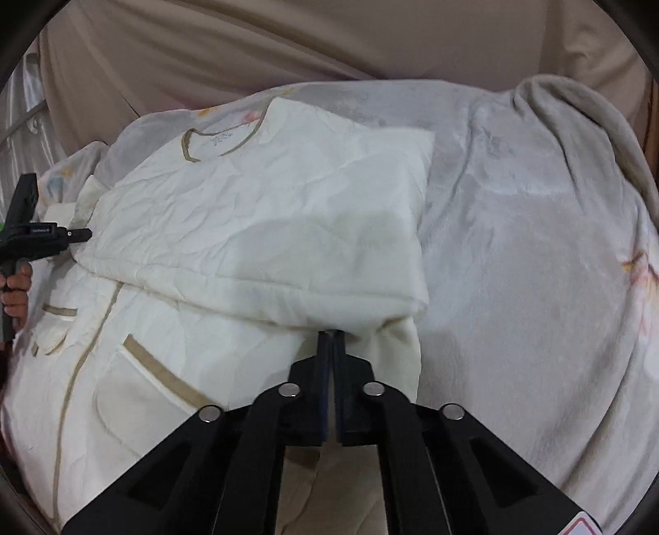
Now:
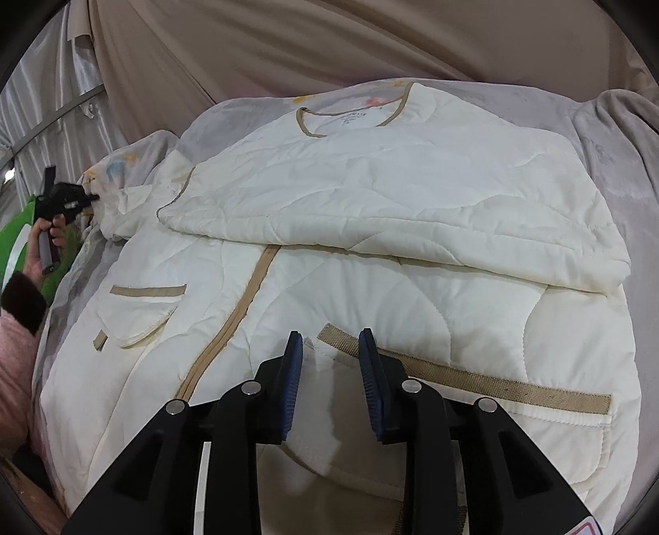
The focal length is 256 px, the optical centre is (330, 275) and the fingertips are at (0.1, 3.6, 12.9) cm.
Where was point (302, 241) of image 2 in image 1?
[128, 281]
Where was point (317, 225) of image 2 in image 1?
[133, 270]
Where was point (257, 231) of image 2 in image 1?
[108, 272]
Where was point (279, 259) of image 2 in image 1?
[121, 292]
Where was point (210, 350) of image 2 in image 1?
[83, 357]
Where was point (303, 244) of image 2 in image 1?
[130, 283]
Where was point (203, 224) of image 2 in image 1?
[88, 261]
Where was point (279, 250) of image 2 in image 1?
[122, 285]
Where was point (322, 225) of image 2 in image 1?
[135, 270]
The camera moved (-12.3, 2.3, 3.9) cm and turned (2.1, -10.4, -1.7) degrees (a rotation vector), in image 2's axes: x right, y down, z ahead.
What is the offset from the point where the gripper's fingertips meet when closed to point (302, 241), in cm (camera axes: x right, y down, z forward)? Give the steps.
In image 1: (128, 281)
Lens distortion: too large to triangulate
Estimated depth ≈ 16.2 cm
Right of the camera = (x - centre x) · depth / focal length = (302 - 330) · 16.2 / 256 = -1.8 cm
Down from the camera = (y - centre y) · depth / focal length = (241 - 275) · 16.2 / 256 = -2.2 cm
Offset = (right, down, depth) - fingertips = (-1.8, -2.2, 16.2) - (0.1, 3.6, 12.9) = (-1.9, -5.8, 3.3) cm
Between the fingers? no
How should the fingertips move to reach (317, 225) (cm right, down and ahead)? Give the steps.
In image 1: (133, 270)
Lens distortion: too large to triangulate
Estimated depth ≈ 15.4 cm
Right of the camera = (x - centre x) · depth / focal length = (317 - 330) · 15.4 / 256 = -0.8 cm
Down from the camera = (y - centre y) · depth / focal length = (225 - 275) · 15.4 / 256 = -3.0 cm
Offset = (right, down, depth) - fingertips = (-0.8, -3.0, 15.4) - (0.1, 3.6, 12.9) = (-0.9, -6.6, 2.5) cm
Between the fingers? no
